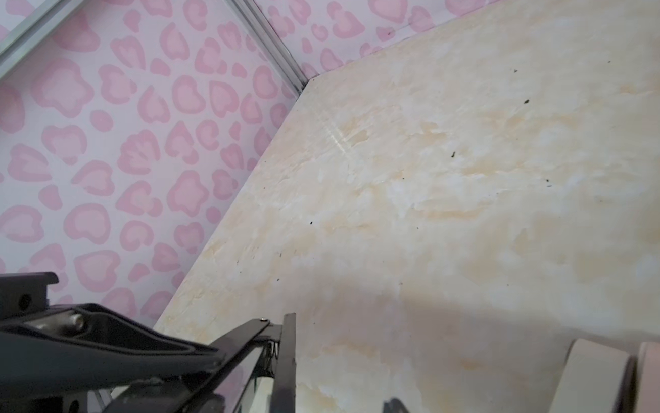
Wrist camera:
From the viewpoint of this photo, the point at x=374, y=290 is 33 cm away.
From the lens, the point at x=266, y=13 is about 77 cm away.
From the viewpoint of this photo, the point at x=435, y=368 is 26 cm away.
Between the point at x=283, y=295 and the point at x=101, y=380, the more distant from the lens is the point at x=283, y=295.
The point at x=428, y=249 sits 33 cm from the camera.
